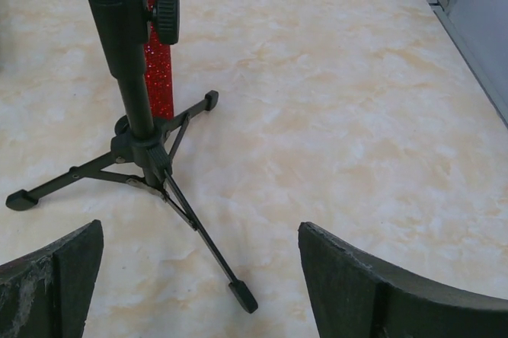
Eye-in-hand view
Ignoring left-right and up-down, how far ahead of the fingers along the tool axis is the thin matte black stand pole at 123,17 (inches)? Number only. 2.5
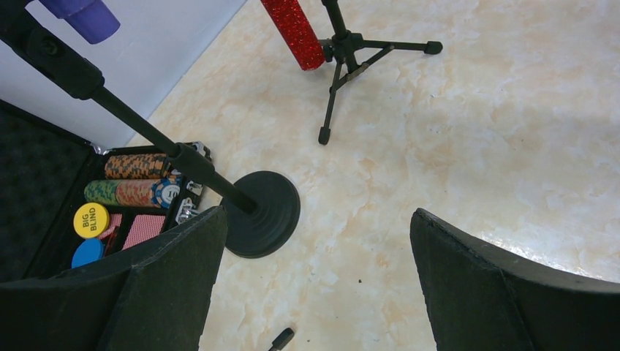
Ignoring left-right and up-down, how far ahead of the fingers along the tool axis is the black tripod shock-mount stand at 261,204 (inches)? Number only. 5.3
